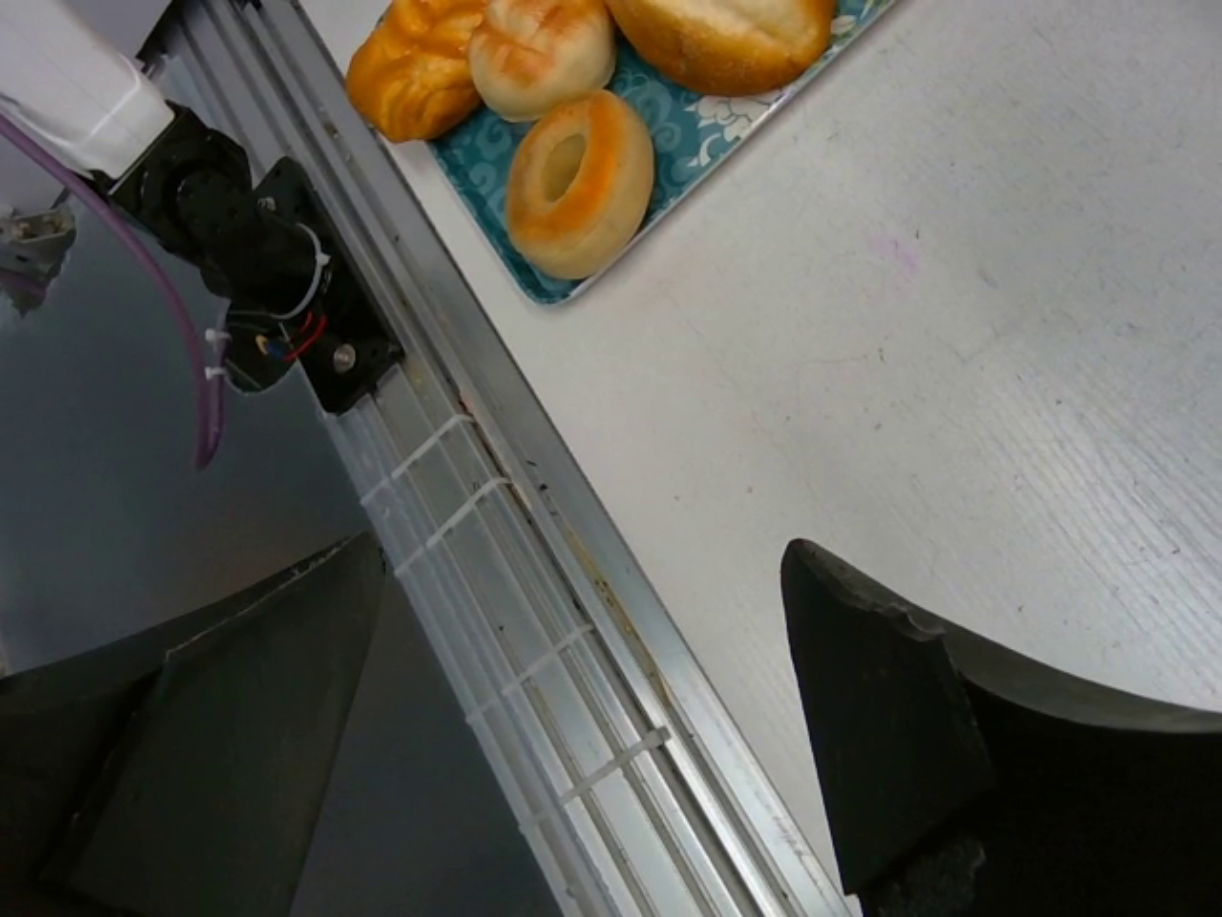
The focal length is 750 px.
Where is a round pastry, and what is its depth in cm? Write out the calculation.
Position in the image: (583, 163)
Edge pixels: (529, 261), (631, 108)
Apparent size = √((631 - 529)² + (261 - 108)²) = 184 px
True size ≈ 9.0 cm
Depth = focal length · true size / apparent size = 750 · 9.0 / 184 = 36.7 cm
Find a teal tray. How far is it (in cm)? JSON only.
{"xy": [697, 128], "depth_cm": 39.2}
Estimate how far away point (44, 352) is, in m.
0.684
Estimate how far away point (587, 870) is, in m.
0.385
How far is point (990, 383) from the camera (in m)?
0.320
